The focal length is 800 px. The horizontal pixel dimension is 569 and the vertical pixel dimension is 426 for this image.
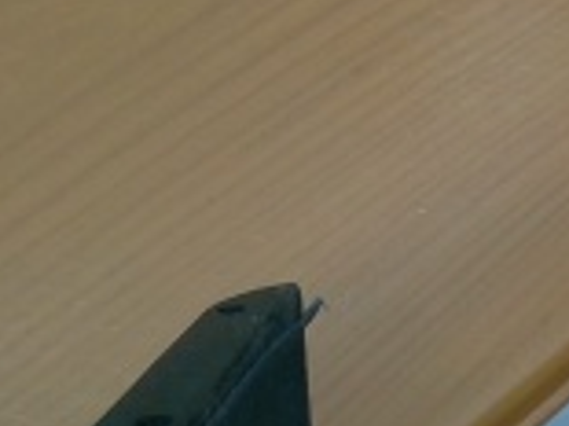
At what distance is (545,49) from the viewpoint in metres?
0.170

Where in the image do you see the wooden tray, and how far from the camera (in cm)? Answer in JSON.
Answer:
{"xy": [163, 97], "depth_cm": 17.5}

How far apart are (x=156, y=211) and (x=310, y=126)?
1.35 inches

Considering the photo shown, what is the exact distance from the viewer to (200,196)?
0.163m

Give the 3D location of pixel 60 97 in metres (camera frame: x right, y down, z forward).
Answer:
(-0.043, -0.022, 0.178)

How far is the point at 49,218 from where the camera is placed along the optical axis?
0.541ft

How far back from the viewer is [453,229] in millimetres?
152

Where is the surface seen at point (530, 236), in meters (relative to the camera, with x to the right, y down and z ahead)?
(0.047, 0.004, 0.149)

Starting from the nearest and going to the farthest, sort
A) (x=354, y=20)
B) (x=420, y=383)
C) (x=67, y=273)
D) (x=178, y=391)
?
(x=178, y=391) → (x=420, y=383) → (x=67, y=273) → (x=354, y=20)

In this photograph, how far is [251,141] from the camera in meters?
0.168

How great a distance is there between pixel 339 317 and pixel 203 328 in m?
0.061

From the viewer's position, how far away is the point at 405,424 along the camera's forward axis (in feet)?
0.443

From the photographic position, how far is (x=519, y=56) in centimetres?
17.0

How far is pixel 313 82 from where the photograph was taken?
17.3 centimetres

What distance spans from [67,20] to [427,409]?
0.371 ft

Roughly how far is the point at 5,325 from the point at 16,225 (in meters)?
0.020

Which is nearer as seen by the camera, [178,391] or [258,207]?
[178,391]

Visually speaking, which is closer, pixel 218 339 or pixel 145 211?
pixel 218 339
